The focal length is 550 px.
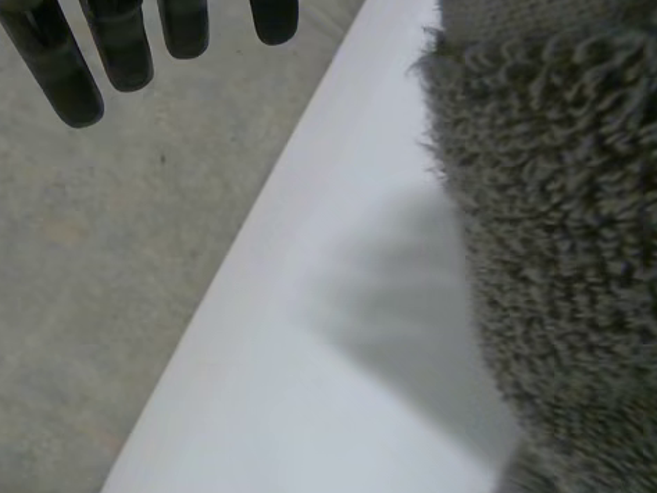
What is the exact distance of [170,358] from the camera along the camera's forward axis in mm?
539

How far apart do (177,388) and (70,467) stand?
15.5 cm

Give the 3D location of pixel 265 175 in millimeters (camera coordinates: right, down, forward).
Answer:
(-64, -72, 553)

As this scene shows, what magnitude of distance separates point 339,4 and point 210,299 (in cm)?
33.0

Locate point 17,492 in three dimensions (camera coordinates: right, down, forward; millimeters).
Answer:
(-297, 235, 500)

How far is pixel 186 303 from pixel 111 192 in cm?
13.1

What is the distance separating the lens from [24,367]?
48.9 cm

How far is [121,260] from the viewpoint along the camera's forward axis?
1.675 feet

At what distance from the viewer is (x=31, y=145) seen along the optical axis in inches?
18.47

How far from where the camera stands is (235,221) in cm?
54.5

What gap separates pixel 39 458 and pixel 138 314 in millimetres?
166

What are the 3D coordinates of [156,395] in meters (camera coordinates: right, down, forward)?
(-0.164, 0.142, 0.510)

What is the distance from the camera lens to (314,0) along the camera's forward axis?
553 mm

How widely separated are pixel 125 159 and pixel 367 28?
0.266 metres

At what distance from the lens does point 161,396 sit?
1.631 ft

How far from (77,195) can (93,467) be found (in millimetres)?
268

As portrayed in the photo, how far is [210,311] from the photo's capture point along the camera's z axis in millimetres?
496

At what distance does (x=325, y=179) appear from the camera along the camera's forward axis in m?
0.449
